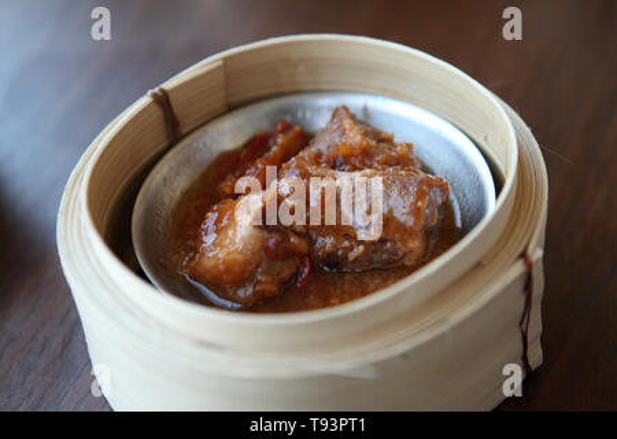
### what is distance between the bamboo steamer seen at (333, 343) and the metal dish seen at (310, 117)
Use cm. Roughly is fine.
Roughly 13 cm in a straight line.

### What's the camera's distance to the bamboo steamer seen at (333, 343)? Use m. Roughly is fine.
About 0.30 m from the camera.

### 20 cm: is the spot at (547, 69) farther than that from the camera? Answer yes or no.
Yes.

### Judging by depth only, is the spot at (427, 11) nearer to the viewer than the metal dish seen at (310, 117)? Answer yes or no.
No.

